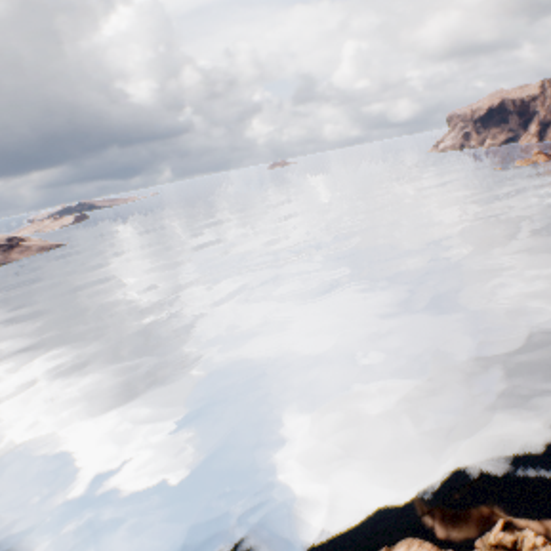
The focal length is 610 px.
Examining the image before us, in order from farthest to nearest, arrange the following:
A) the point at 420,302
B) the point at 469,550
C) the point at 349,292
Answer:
1. the point at 349,292
2. the point at 420,302
3. the point at 469,550

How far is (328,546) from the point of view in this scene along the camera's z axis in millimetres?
19039

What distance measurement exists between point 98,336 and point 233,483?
31431 millimetres

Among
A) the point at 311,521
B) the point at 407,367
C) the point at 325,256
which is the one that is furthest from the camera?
the point at 325,256

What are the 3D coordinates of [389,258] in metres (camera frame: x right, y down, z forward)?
(11.16, -1.54, 57.80)

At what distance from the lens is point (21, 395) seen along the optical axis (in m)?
41.3

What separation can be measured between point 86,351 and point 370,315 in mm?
22533

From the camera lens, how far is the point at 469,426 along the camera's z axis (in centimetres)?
2415

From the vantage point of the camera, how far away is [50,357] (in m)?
49.2

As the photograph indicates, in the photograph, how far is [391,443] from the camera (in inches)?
959

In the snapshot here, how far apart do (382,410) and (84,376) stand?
23.2 meters

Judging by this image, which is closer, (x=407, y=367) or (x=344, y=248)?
(x=407, y=367)

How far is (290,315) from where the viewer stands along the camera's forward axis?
4577cm

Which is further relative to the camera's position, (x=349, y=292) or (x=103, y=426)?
(x=349, y=292)

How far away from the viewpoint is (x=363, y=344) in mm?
36294

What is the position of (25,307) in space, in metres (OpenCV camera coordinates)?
(-28.78, 3.93, 73.47)

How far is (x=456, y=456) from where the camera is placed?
72.9 feet

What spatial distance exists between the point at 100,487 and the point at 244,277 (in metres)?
38.5

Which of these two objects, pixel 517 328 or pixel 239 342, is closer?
pixel 517 328

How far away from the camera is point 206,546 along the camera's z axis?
2063 cm

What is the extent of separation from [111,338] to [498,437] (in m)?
35.6

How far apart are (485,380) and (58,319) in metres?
47.3

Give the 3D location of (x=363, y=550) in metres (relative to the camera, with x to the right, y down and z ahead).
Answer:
(2.76, 8.48, 18.48)
